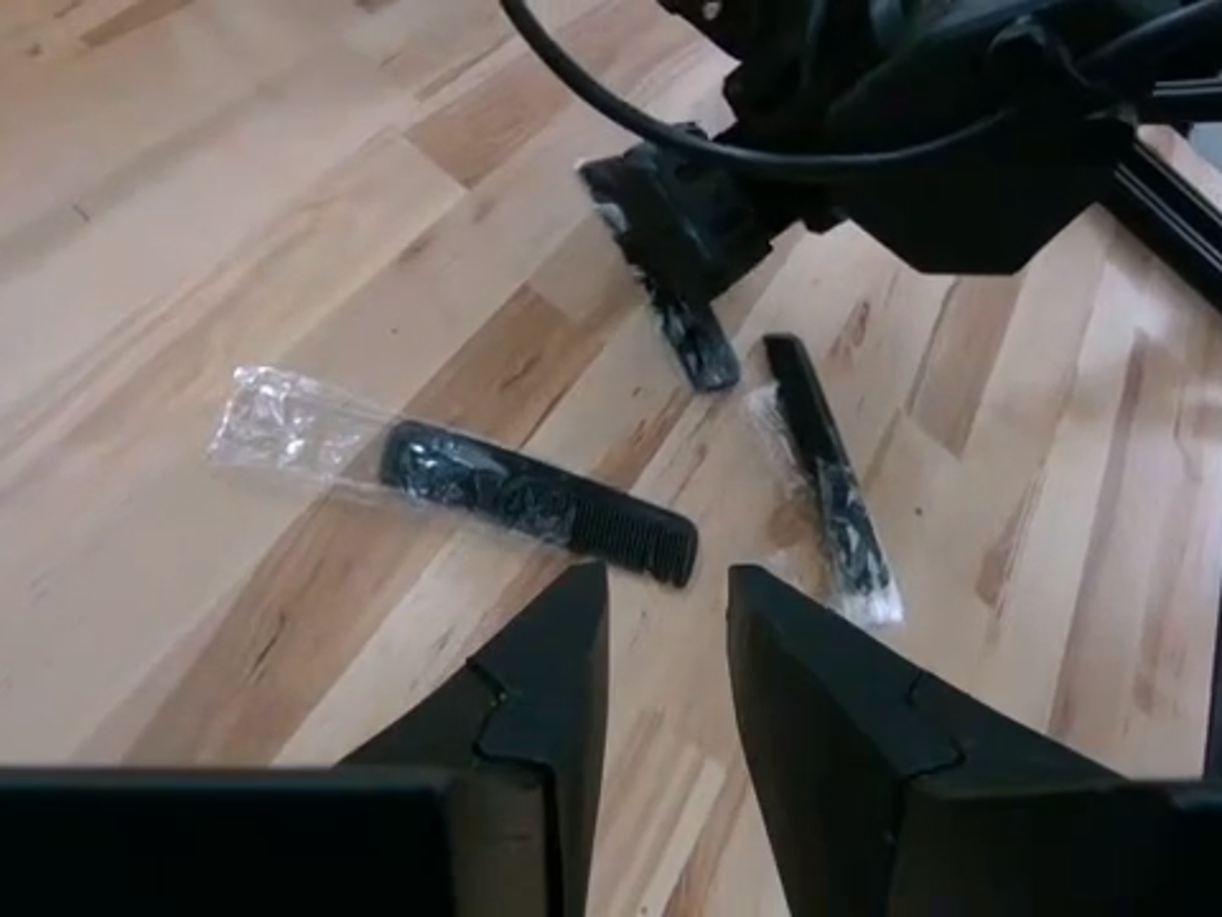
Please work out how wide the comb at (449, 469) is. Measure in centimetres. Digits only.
3

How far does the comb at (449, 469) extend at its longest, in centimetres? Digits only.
13

